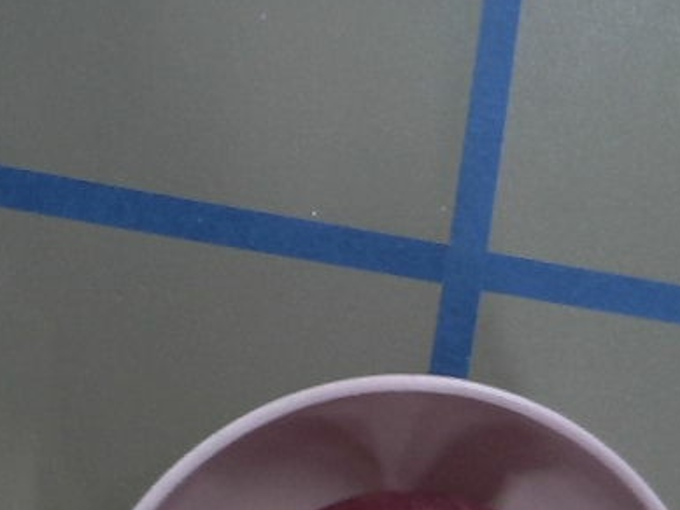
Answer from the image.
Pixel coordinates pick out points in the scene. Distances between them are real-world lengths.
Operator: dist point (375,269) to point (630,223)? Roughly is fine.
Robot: 0.07 metres.
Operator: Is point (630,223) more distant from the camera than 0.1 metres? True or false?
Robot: True.
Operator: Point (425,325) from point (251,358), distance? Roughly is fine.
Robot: 0.04 metres.
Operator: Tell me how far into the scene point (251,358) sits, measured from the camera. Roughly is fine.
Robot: 0.20 metres.
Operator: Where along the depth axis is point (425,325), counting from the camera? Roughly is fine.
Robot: 0.21 metres.
